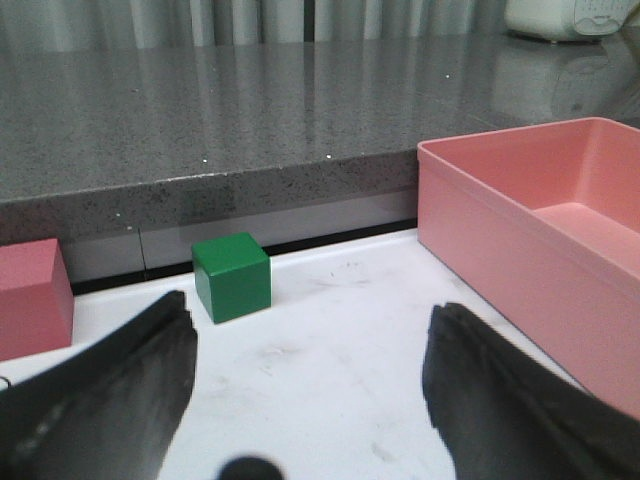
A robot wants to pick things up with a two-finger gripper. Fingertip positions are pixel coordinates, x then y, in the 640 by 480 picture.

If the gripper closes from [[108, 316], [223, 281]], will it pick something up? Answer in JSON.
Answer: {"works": false, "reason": "finger_hits_object"}

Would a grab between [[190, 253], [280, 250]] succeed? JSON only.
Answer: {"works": false, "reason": "slips"}

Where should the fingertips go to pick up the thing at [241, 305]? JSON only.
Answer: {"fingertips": [[182, 282], [281, 279]]}

